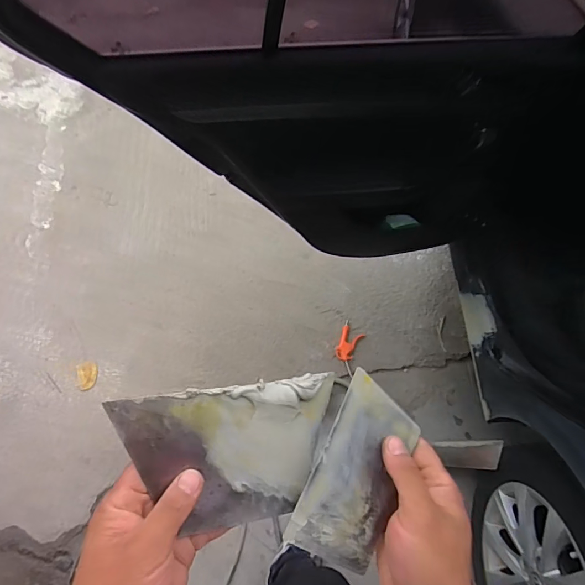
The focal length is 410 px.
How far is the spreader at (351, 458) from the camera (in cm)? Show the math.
Edge pixels: (392, 399), (321, 560)
Real size ≈ 14.4 cm
Apparent size = √((392 - 321)² + (560 - 399)²) = 176 px
Distance from the camera = focal length × real size / apparent size = 410 × 14.4 / 176 = 33.5 cm
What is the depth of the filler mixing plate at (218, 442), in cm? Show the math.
Edge pixels: (102, 406), (333, 374)
Real size ≈ 18.5 cm
Apparent size = √((333 - 102)² + (406 - 374)²) = 233 px
Distance from the camera = focal length × real size / apparent size = 410 × 18.5 / 233 = 32.6 cm
